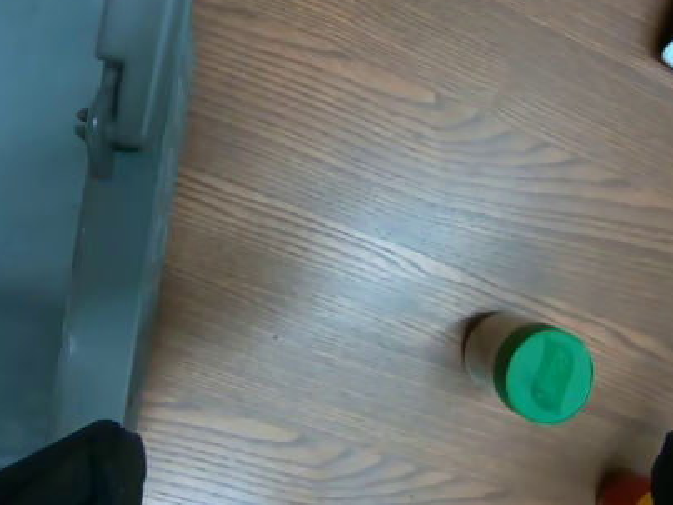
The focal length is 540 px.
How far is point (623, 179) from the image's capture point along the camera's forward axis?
443 millimetres

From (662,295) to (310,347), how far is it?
31.1cm

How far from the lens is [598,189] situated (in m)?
0.44

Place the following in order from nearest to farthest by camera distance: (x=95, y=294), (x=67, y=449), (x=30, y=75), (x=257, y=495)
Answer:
(x=67, y=449) → (x=95, y=294) → (x=30, y=75) → (x=257, y=495)

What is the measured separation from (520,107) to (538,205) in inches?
3.22

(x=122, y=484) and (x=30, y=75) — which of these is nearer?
(x=122, y=484)

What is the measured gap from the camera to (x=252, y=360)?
1.353 ft

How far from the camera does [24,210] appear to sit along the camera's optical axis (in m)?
0.39

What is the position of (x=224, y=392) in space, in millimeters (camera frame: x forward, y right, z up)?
(411, -82, -104)

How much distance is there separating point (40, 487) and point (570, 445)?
0.46 metres

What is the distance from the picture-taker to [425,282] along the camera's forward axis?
0.43 m

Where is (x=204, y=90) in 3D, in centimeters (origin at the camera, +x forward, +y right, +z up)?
(40.4, -9.4, 11.6)

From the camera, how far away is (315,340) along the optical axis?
41.7cm

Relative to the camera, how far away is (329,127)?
0.41 m

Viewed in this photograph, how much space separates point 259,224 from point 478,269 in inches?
6.96

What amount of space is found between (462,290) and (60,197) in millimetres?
300

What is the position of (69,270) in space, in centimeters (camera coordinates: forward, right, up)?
(39.3, -18.3, -1.3)

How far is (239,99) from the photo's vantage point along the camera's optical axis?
16.00 inches

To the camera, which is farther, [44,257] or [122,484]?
[44,257]

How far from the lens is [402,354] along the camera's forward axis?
425mm

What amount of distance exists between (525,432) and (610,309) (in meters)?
0.13

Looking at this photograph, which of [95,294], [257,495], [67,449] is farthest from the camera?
[257,495]
